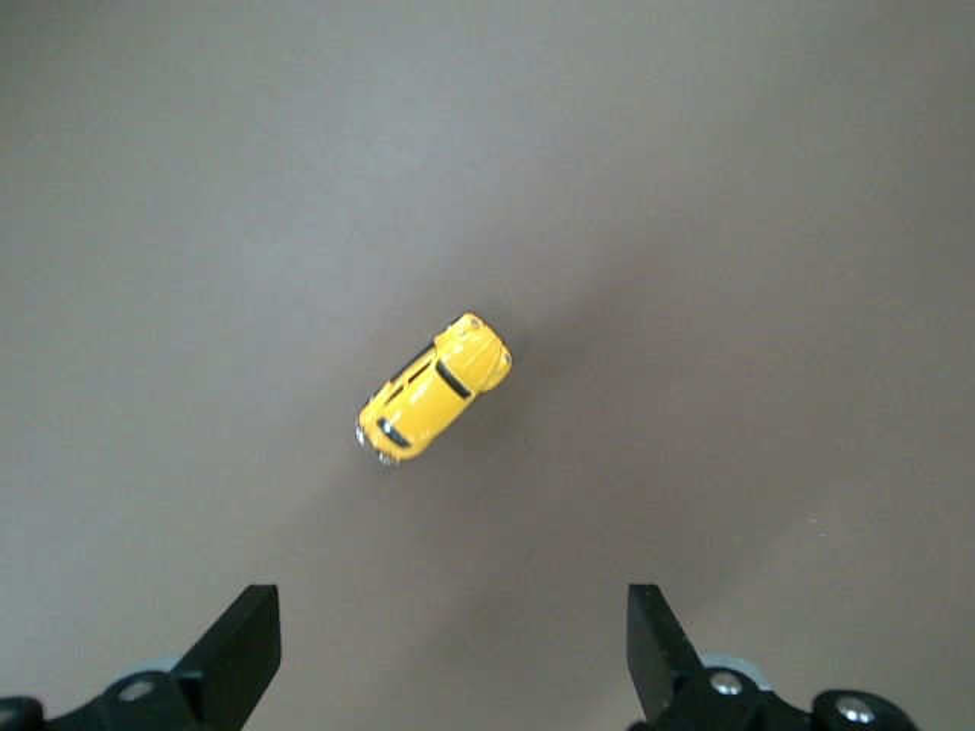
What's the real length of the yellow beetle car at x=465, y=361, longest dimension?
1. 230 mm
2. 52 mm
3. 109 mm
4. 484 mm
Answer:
3.
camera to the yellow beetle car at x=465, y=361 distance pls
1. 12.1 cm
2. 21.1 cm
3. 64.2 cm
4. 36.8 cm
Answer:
4.
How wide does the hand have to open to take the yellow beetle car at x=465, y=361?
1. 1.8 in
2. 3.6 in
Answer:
1.
